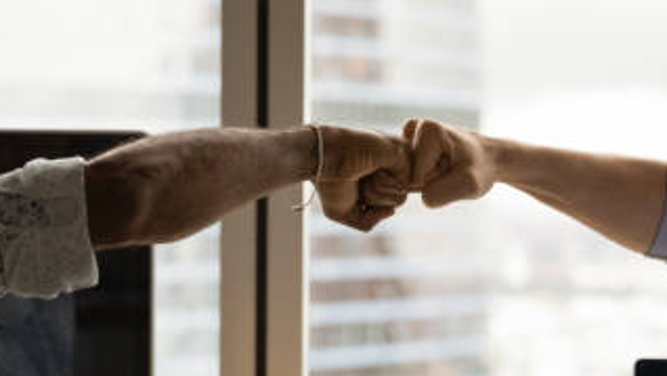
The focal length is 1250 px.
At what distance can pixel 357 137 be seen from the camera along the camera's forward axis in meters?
1.90

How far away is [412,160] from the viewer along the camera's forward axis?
6.93 ft

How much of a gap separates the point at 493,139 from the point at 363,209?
0.26 meters

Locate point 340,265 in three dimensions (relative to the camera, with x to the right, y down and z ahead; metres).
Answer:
(0.02, 0.16, 2.59)

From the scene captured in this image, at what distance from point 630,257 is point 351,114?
65cm

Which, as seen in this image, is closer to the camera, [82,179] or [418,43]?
[82,179]

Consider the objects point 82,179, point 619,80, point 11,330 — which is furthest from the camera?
point 619,80

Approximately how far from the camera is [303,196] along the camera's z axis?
8.19 ft

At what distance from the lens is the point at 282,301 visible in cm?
250

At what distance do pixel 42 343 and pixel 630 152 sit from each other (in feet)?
3.99

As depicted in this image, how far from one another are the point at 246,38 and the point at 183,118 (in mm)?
229

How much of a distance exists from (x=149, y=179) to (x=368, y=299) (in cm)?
141

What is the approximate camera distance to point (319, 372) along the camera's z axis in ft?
8.53

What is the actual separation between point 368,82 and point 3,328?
0.91 m

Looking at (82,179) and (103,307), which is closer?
(82,179)

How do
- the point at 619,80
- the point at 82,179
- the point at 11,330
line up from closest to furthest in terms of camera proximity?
the point at 82,179 → the point at 11,330 → the point at 619,80

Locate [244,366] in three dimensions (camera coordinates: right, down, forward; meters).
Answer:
(-0.18, 0.36, 2.51)

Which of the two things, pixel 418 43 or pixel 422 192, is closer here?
pixel 422 192

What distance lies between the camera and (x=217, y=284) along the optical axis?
2580mm

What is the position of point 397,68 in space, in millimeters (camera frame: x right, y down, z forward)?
(133, -249, 2600)

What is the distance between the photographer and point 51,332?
213 cm

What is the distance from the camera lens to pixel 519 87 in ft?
8.40

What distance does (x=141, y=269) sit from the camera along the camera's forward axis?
214cm
